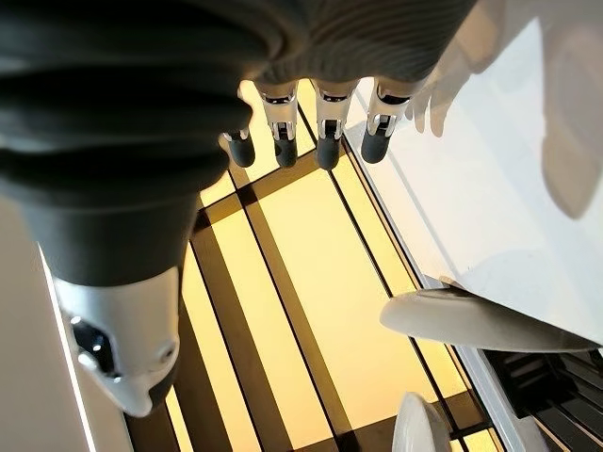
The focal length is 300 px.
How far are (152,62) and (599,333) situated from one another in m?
0.177

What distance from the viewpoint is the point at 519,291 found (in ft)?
0.572

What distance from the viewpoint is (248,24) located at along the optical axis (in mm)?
50

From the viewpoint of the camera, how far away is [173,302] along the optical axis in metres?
0.071

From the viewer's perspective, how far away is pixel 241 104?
0.060 meters

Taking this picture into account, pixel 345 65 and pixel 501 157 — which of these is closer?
pixel 345 65

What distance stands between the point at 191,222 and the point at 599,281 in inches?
5.66

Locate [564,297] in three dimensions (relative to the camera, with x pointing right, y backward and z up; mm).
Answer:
(125, -133, -25)

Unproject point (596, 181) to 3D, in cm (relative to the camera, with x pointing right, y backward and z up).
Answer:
(9.4, -8.9, 1.8)

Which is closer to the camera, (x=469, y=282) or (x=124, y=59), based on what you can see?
(x=124, y=59)

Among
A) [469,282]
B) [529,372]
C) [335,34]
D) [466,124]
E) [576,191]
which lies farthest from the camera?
[529,372]

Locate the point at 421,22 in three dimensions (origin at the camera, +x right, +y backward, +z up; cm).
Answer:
(3.0, -6.6, 4.9)

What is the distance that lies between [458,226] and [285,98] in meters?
0.171

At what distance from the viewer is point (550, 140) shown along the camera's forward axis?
0.101 m

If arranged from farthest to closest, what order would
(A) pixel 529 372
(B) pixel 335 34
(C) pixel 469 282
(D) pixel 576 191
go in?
(A) pixel 529 372
(C) pixel 469 282
(D) pixel 576 191
(B) pixel 335 34

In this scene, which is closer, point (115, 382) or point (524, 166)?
point (115, 382)

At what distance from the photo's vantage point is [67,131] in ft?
0.144

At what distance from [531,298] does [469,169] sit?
78 millimetres

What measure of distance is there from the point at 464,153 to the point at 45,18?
7.20 inches

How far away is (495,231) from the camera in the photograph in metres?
0.172

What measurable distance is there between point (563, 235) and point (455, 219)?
113 millimetres

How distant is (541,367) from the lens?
0.468 m

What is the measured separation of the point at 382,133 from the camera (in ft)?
0.439
